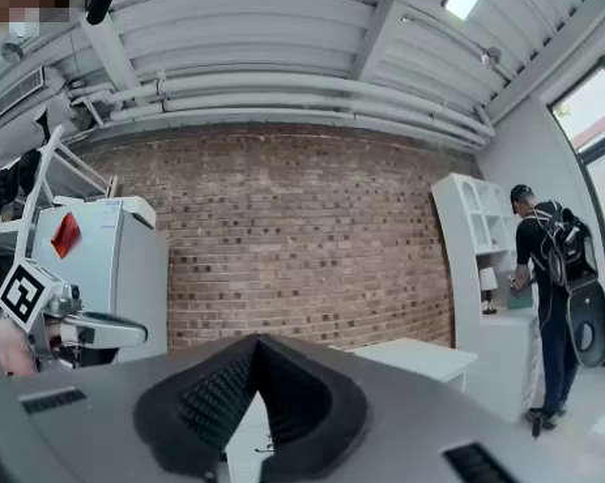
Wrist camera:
Between the spot at pixel (374,257) and the spot at pixel (422,216), which is further from where the shot was taken?
Answer:
The spot at pixel (422,216).
What's the length of the vector from the spot at pixel (422,216) to the spot at pixel (188,178), in feet? A rough figure will do.
Answer:
Around 6ft.
Measure how far the spot at pixel (409,142) and the spot at pixel (310,219) are from each other. Measure in feet. A rough figure will do.
Answer:
Around 5ft.
Depth reading at the spot at pixel (310,219), in feet? A rough figure will do.
Answer:
Around 4ft.
